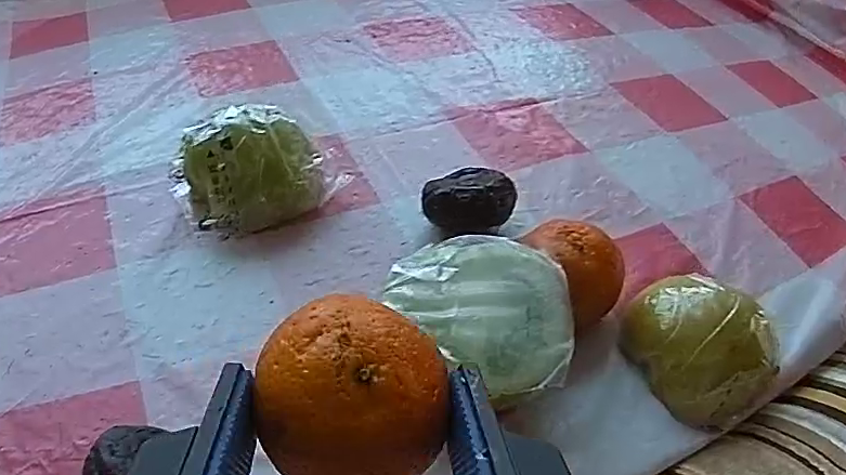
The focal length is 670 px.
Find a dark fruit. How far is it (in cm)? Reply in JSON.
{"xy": [467, 201], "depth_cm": 24.9}
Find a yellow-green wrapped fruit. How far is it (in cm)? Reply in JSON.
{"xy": [703, 350], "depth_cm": 20.0}
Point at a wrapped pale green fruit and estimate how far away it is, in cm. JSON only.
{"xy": [486, 317], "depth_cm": 19.8}
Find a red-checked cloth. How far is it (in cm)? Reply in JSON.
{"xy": [26, 109], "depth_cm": 34.3}
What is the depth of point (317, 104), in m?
0.35
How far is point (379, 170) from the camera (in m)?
0.30
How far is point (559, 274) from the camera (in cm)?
20.3
